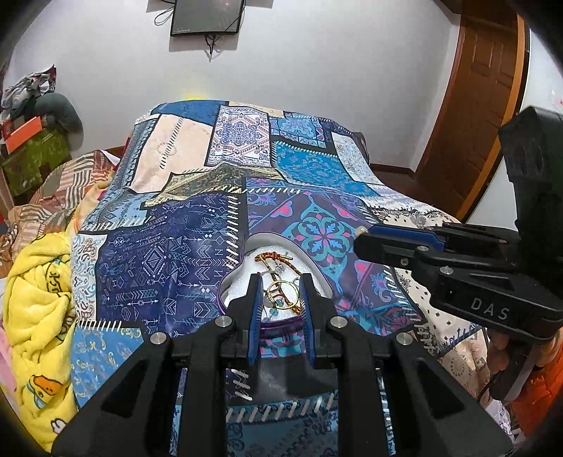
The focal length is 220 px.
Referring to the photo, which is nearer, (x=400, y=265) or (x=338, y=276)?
(x=400, y=265)

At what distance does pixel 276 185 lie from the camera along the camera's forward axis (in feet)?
1.07

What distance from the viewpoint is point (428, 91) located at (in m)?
1.36

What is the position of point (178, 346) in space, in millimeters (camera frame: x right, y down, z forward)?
(-38, 44, 64)

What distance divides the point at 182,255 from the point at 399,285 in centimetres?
26.7

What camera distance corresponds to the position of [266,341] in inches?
6.52

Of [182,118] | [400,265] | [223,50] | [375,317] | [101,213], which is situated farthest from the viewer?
[223,50]

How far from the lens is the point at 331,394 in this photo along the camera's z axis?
130 millimetres

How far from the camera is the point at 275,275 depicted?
19.7cm

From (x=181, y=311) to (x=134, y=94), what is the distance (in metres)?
1.42

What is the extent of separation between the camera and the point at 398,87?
1309mm

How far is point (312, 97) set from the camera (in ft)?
4.21

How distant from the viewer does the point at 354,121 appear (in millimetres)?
1482

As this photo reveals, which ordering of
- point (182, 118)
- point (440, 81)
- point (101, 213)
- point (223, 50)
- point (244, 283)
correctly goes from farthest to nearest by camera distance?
point (440, 81)
point (223, 50)
point (182, 118)
point (101, 213)
point (244, 283)

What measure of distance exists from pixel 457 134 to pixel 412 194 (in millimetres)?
751

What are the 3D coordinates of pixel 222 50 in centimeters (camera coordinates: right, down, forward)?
(-35.0, -103.5, 91.6)

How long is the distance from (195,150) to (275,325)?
47.8 centimetres

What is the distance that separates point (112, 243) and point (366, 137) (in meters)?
1.84

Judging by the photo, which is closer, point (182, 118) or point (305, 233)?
point (305, 233)

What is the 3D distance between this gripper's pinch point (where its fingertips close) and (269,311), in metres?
0.05

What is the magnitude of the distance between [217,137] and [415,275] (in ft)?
1.92

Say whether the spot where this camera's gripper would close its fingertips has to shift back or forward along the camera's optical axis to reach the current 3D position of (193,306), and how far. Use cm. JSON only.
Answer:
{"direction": "forward", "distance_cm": 4.6}

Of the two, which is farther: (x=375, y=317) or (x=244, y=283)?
(x=375, y=317)

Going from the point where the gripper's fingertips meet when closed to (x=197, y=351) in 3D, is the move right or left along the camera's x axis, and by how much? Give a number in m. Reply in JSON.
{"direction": "left", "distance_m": 0.028}

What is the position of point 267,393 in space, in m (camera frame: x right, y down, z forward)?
(-0.011, 0.129, 0.130)

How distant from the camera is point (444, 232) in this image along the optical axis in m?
0.13

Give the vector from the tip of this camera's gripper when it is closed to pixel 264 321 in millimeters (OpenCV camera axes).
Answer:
(-14, 38, 23)
